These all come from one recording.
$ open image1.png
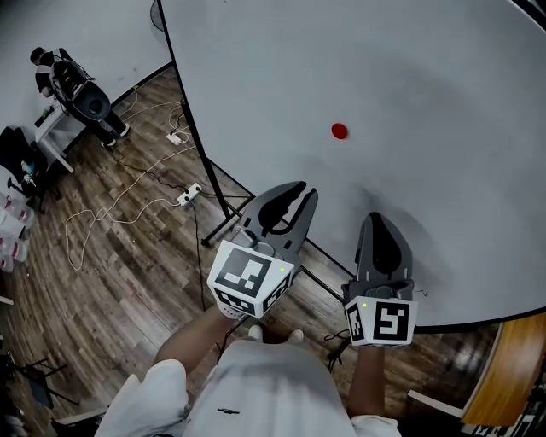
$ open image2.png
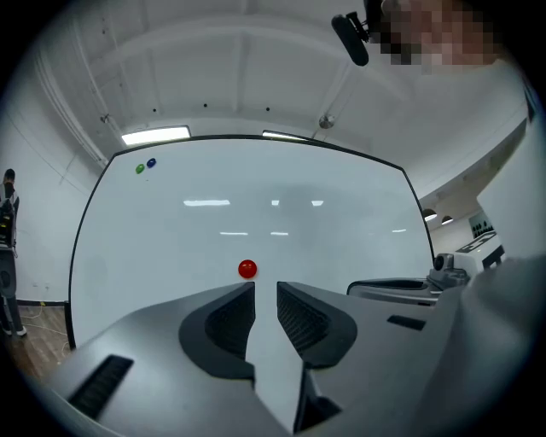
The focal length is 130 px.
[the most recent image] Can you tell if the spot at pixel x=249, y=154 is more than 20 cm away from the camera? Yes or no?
Yes
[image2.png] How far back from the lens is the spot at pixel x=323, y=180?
29.6 cm
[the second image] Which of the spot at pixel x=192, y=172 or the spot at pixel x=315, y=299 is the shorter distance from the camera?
The spot at pixel x=315, y=299
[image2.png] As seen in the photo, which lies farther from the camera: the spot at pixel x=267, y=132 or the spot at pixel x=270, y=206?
The spot at pixel x=267, y=132
